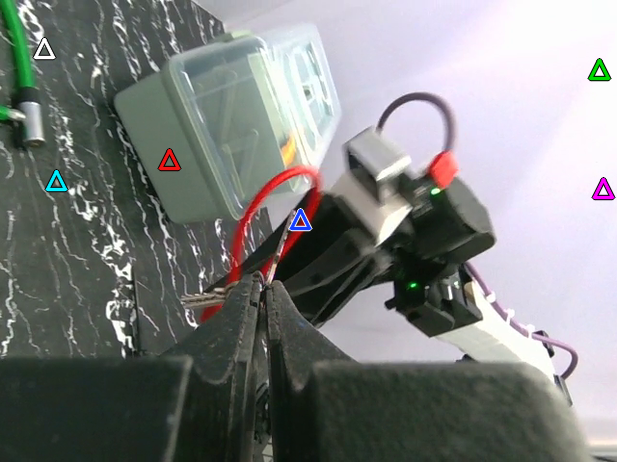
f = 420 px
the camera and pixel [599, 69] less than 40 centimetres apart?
No

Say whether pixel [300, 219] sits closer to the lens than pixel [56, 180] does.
Yes

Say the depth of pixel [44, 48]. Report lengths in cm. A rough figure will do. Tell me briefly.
In this image, the depth of pixel [44, 48] is roughly 42 centimetres.

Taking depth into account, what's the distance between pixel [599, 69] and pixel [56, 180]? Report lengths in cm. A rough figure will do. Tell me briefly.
The segment joining pixel [599, 69] and pixel [56, 180] has a length of 88 centimetres.

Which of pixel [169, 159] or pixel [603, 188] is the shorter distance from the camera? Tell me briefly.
Of pixel [169, 159] and pixel [603, 188], the lower depth value goes to pixel [169, 159].

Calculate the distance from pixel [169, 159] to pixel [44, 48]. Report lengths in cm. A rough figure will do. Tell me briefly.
Straight-line distance, pixel [169, 159] to pixel [44, 48]: 18 centimetres.

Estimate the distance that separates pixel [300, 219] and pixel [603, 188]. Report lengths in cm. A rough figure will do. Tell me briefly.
In the real scene, pixel [300, 219] and pixel [603, 188] are separated by 73 centimetres, point to point.

